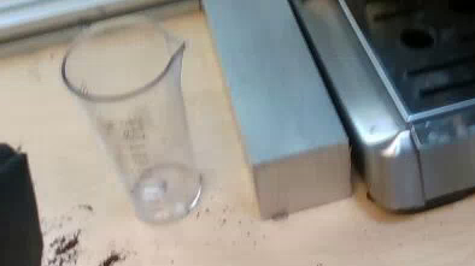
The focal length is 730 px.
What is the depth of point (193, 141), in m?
0.437
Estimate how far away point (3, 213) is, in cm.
10.7
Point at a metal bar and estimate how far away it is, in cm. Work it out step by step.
Position in the image: (17, 21)
Edges: (28, 2), (36, 35)
Size in the image = sqrt((36 - 28)^2 + (35 - 2)^2) = 34 px
True size ≈ 2.4 cm
Distance = focal length * true size / size in the image = 730 * 2.4 / 34 = 51.5 cm
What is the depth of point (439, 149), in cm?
35.8
